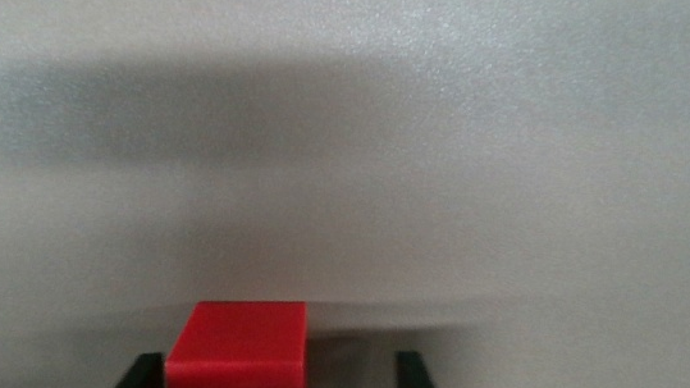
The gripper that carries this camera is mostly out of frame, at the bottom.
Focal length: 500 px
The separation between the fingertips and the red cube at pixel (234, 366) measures 2 in.
